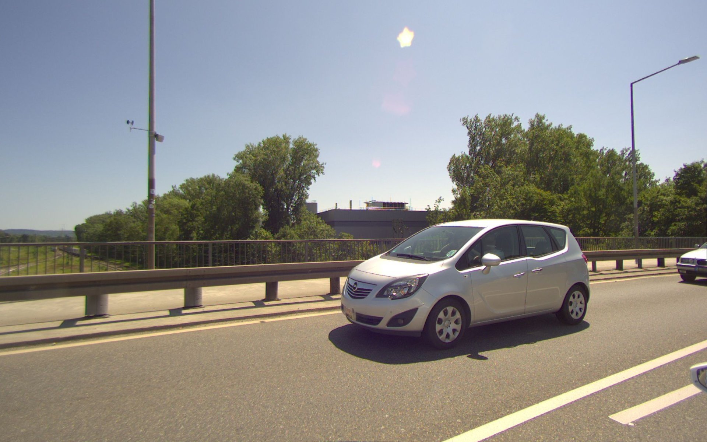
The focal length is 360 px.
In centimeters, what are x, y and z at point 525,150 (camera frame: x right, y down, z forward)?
(3308, -1388, 7102)

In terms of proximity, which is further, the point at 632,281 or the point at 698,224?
the point at 698,224

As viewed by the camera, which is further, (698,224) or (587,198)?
(587,198)

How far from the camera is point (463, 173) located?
252 ft

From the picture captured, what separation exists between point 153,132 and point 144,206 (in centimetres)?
167

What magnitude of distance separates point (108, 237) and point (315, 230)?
2013 inches

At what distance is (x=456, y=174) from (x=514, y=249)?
7379cm

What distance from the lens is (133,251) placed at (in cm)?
789

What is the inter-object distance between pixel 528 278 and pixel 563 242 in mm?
1233

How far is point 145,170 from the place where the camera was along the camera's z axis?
27.3 feet

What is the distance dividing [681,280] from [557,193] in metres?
54.8

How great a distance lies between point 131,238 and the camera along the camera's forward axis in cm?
788

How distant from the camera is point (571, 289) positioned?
18.5 ft

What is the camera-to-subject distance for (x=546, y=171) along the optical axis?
6793 cm

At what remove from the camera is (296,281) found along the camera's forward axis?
332 inches

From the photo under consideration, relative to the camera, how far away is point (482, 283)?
4.67m

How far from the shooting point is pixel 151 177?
8379 millimetres

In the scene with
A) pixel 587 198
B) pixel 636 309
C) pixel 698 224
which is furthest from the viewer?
pixel 587 198

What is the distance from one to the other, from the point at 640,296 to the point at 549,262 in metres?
3.92

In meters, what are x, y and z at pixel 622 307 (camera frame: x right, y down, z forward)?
(4.84, 1.46, 6.59)

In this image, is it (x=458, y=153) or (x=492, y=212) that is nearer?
(x=492, y=212)

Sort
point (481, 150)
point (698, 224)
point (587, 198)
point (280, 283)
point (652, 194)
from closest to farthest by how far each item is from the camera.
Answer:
point (280, 283) → point (698, 224) → point (652, 194) → point (587, 198) → point (481, 150)

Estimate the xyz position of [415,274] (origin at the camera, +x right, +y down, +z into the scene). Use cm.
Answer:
(76, 62, 460)
